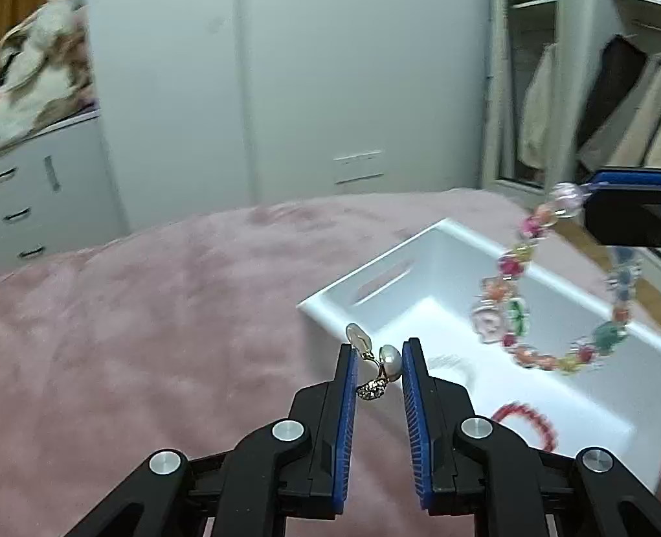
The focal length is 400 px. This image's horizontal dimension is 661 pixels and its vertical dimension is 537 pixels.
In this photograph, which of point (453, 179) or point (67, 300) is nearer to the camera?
point (67, 300)

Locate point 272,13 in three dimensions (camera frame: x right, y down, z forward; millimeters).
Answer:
(-177, -691, 921)

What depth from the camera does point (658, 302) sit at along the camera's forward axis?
114.5cm

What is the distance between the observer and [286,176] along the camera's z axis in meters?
1.248

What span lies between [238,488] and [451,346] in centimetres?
35.4

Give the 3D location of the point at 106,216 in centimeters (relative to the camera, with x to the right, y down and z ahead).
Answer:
(-83.6, -18.4, 129.8)

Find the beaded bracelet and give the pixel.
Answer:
(552, 309)

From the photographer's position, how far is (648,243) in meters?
0.088

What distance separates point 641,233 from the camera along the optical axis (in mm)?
89

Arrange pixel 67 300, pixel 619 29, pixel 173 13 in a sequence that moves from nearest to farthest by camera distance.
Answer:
pixel 67 300, pixel 173 13, pixel 619 29

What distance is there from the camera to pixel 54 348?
0.380 metres

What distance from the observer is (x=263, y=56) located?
0.992 metres

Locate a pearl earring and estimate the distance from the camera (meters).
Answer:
(386,363), 0.115 meters

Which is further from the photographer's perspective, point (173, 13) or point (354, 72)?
point (354, 72)

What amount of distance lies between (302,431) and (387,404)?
0.240 m

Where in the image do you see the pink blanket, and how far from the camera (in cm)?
(109,359), 37.4 cm

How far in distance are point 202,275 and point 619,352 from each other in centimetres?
45.2

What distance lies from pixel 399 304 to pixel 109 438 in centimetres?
32.1

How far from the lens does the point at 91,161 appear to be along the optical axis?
116.6 centimetres

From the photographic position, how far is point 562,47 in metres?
1.195
